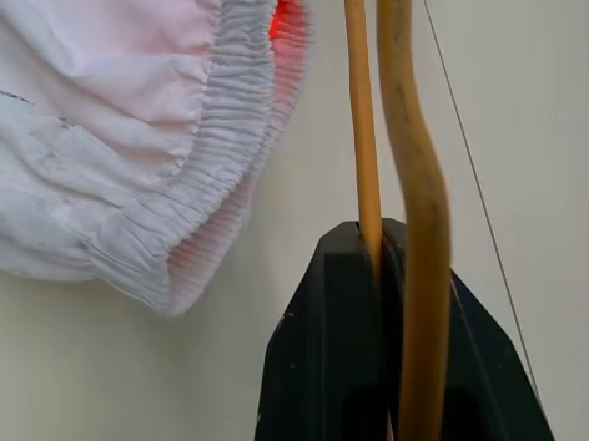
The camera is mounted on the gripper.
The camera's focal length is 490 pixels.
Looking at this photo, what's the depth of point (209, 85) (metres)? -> about 0.114 m
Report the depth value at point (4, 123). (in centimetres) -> about 12.8 cm
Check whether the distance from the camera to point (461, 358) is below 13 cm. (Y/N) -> Y
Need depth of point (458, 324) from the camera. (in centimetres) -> about 6.6 cm
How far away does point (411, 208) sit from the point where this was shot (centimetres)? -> about 5.9 cm
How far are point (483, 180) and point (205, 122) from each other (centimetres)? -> about 24.1 cm
